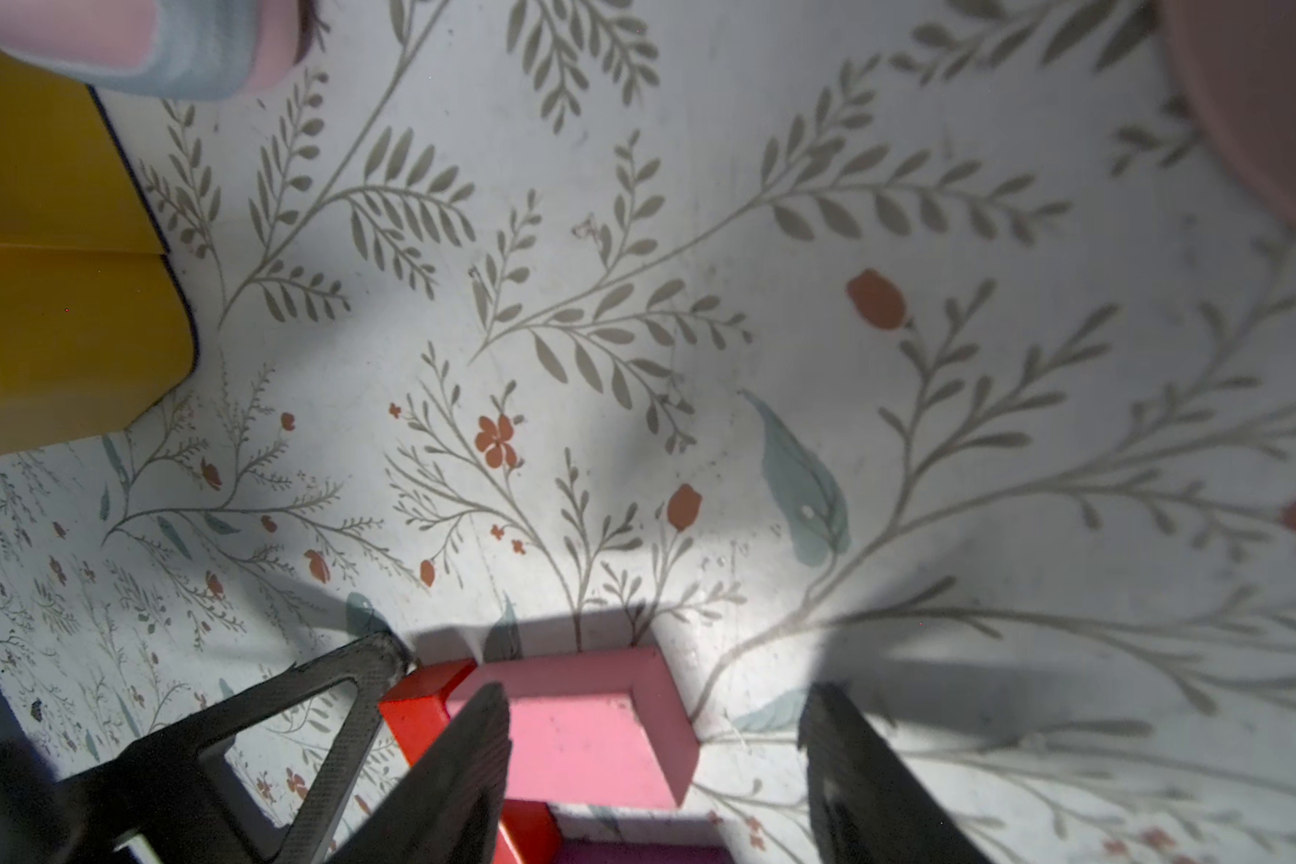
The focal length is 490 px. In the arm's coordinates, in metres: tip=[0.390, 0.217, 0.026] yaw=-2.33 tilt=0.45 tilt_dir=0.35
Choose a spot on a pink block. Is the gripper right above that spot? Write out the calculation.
Pink block: at (599, 722)
Going straight down, the gripper lands at: (697, 652)
Gap right in the image ≈ -0.017 m
Gap up in the image ≈ -0.011 m
Image right, in the arm's axes = (cos(yaw), sin(yaw)) = (cos(-2.33), sin(-2.33)) = (-0.688, -0.725)
Image up, in the arm's axes = (-sin(yaw), cos(yaw)) = (0.725, -0.688)
Move = gap right × image right + gap up × image up = -0.017 × (-0.688, -0.725) + (-0.011) × (0.725, -0.688) = (0.004, 0.020) m
Target = tip + move = (0.390, 0.217) + (0.004, 0.020) = (0.394, 0.237) m
Length of the move = √(0.004² + 0.020²) = 0.02040 m
Lined up (within 0.02 m)? 0.02040 ≥ 0.02, so no
